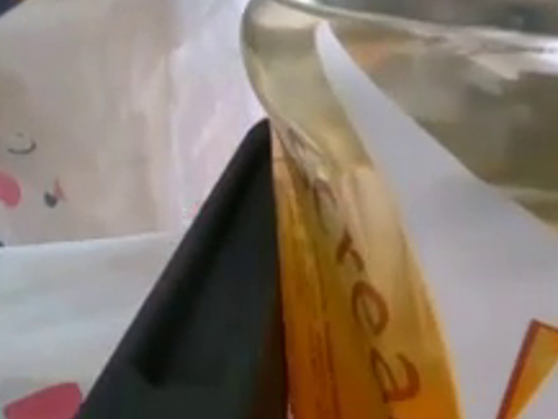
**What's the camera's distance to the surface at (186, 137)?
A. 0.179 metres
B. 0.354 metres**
B

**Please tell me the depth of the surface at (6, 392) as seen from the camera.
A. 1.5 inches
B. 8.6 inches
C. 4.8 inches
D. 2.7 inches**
B

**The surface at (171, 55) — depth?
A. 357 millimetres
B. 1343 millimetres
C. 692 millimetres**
A

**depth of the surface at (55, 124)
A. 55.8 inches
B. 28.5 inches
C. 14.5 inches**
C

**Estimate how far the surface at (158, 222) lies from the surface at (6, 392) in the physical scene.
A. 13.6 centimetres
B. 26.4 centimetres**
A

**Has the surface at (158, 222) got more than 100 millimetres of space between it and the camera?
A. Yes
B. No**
A

